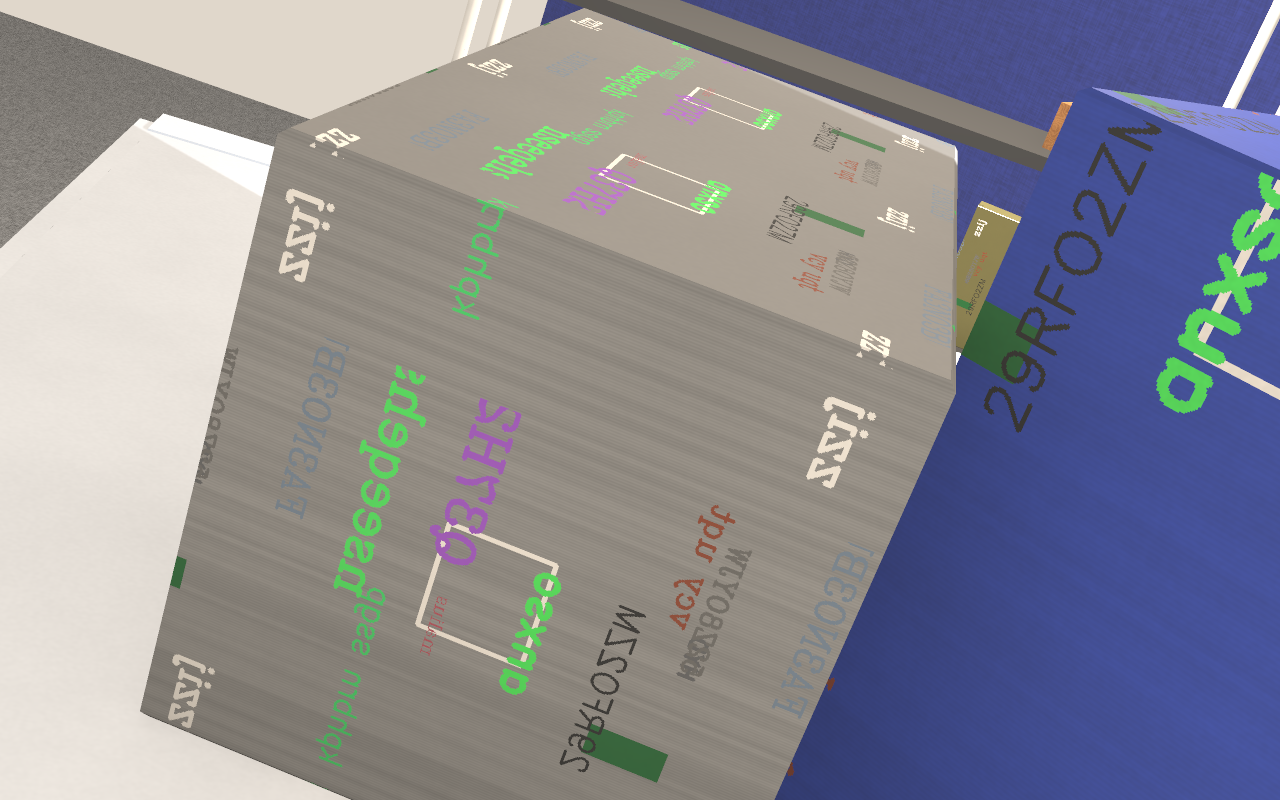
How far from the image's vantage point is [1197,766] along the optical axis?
157 mm

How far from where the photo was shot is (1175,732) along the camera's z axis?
15.8 cm

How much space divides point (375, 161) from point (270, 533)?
0.137 ft

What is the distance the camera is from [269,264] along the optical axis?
150mm

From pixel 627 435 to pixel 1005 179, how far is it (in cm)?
401.1

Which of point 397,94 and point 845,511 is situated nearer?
point 845,511

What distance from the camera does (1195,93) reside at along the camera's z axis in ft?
11.80

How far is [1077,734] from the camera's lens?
0.17m

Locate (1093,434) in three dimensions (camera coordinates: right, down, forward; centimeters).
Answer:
(4.8, 0.4, 16.1)

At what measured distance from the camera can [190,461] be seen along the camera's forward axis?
0.737ft

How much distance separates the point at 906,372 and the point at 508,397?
0.04 meters

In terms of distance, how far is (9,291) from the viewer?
255 mm

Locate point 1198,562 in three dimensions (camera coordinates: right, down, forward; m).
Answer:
(0.056, 0.016, 0.155)

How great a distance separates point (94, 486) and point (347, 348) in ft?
0.25

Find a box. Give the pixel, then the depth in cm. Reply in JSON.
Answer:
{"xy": [561, 427], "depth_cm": 14.9}

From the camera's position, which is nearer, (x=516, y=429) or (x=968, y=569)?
(x=516, y=429)

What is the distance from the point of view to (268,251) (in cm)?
14.9
